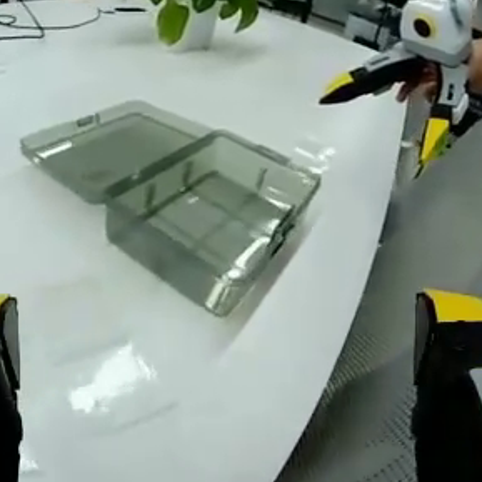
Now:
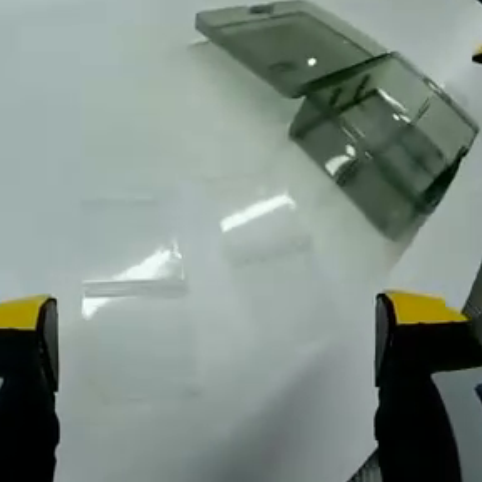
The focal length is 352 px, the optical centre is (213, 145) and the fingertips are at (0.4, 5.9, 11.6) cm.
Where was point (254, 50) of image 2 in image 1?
[70, 165]
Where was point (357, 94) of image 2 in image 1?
[185, 182]
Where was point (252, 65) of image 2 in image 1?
[67, 181]
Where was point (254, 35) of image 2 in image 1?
[76, 149]
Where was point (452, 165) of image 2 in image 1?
[277, 230]
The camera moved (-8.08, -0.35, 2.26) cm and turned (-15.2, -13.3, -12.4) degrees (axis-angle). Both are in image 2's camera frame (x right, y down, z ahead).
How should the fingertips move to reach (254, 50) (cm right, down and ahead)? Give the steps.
In image 1: (70, 165)
Lens distortion: too large to triangulate
Depth by eye ≈ 27.8 cm
Right of the camera ≈ 3.3 cm
Down from the camera ≈ -7.7 cm
Offset = (right, down, depth) - fingertips = (3.3, -7.7, 27.8) - (0.4, 5.9, 11.6) = (2.9, -13.6, 16.2) cm
Would the fingertips close on that exact spot? no
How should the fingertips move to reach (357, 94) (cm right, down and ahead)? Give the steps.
In image 1: (185, 182)
Lens distortion: too large to triangulate
Depth by eye ≈ 30.9 cm
Right of the camera ≈ 13.6 cm
Down from the camera ≈ -4.8 cm
Offset = (right, down, depth) - fingertips = (13.6, -4.8, 30.9) - (0.4, 5.9, 11.6) = (13.2, -10.7, 19.3) cm
Would the fingertips close on that exact spot? no
